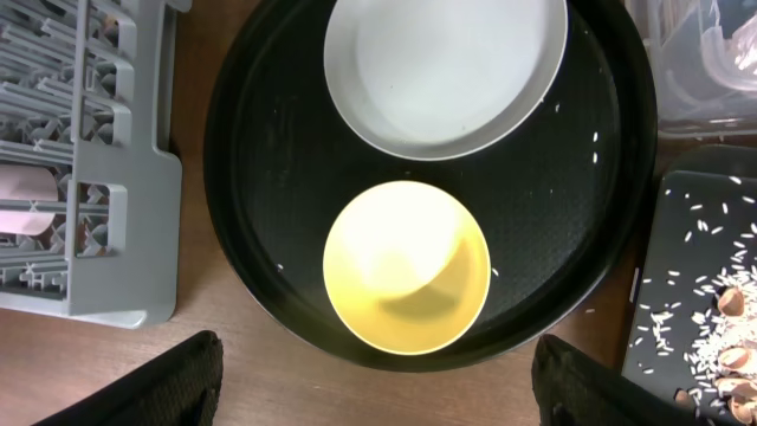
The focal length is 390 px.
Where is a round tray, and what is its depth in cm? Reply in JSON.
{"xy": [552, 201], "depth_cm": 28.1}
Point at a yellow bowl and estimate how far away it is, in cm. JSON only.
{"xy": [406, 255], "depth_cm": 30.5}
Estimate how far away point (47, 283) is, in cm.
42.8
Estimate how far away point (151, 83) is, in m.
0.362
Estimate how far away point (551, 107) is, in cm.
28.4
